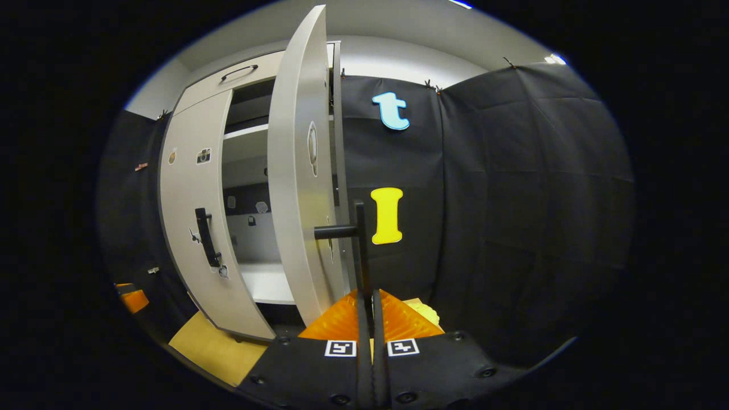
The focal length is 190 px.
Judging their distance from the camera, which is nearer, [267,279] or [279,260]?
[267,279]

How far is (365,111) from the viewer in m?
0.832

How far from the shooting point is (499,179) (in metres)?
0.628

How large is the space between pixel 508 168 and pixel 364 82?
2.966 ft

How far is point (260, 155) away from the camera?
551 millimetres

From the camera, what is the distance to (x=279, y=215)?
79 mm

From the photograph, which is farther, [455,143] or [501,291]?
[455,143]

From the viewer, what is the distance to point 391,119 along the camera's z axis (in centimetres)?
85.1

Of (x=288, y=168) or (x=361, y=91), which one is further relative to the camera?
(x=361, y=91)

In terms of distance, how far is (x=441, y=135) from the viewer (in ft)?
3.026

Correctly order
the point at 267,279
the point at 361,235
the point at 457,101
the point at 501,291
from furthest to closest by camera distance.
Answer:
1. the point at 457,101
2. the point at 501,291
3. the point at 267,279
4. the point at 361,235

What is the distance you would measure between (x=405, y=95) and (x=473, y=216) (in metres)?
0.856

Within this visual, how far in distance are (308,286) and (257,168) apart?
0.636 meters

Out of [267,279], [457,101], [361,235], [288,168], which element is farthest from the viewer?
[457,101]

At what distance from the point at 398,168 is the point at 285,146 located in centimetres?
87.4

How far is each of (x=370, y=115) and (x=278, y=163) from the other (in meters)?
0.934

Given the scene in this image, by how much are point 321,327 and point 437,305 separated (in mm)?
1253

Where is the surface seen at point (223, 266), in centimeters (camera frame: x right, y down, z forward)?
(-32.7, 14.8, 30.5)

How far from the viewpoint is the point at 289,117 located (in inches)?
2.90

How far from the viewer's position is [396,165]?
0.896m

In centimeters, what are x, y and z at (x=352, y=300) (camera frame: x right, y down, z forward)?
(-1.0, 7.2, 11.3)

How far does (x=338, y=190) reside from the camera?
1.028ft

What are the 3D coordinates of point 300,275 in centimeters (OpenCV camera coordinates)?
(-3.4, 3.9, 8.4)
